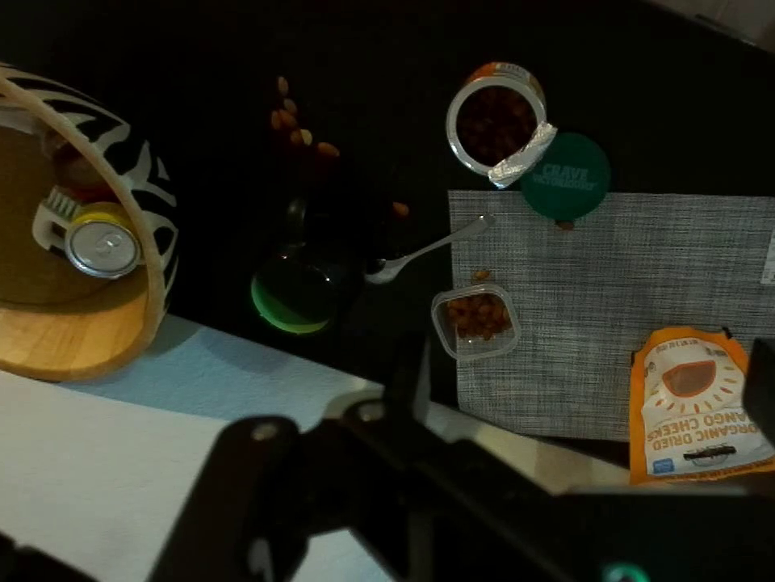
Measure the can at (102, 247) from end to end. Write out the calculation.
Actual span ≈ 6.3 cm
Edges: (102, 202), (102, 277)
Span in pixels = 277 - 202 = 75 px
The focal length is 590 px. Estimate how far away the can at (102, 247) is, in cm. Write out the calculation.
Depth = focal length × actual span / span in pixels = 590 × 6.3 / 75 = 49.6 cm
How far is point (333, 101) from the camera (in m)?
0.57
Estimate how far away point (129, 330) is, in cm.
57.4
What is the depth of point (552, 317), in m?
0.67
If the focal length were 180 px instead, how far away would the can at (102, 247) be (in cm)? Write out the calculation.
Depth = focal length × actual span / span in pixels = 180 × 6.3 / 75 = 15.1 cm
